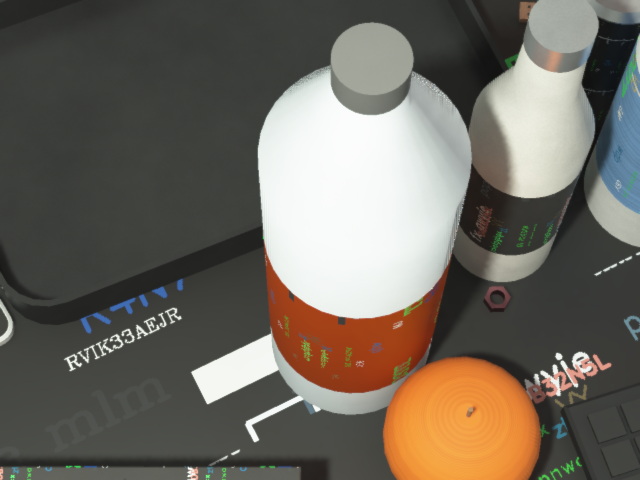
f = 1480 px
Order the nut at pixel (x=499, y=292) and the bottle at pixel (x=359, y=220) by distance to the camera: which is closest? The bottle.
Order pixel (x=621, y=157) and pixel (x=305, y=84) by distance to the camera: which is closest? Pixel (x=305, y=84).
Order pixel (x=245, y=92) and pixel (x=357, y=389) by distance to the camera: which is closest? Pixel (x=357, y=389).
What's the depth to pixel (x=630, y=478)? 0.775 meters.
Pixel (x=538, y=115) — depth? 0.679 meters.
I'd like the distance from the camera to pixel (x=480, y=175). 0.734 meters.
